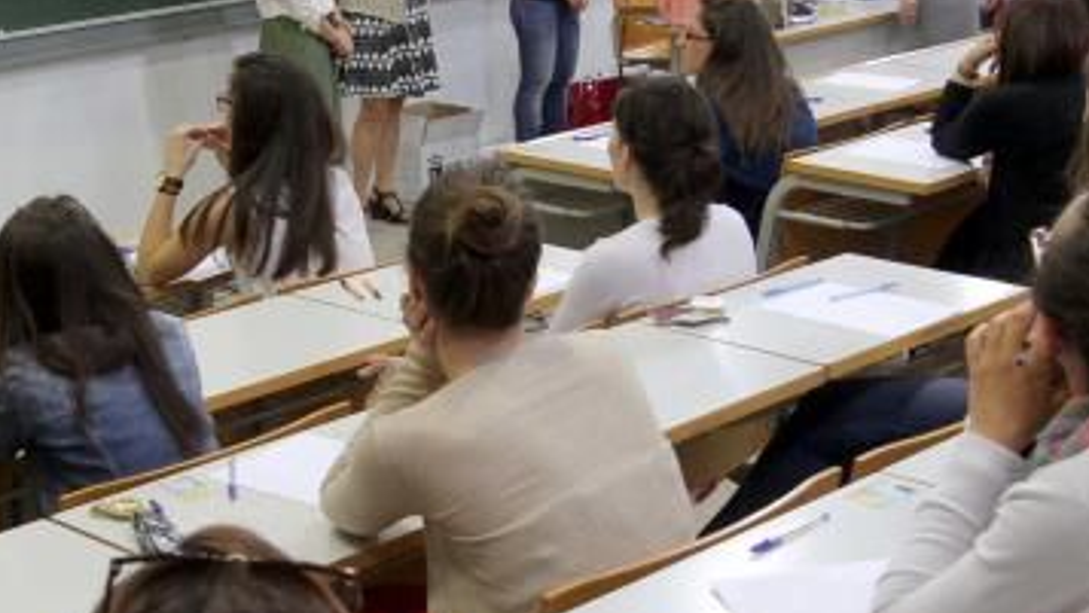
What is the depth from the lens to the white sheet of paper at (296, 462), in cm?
362.5
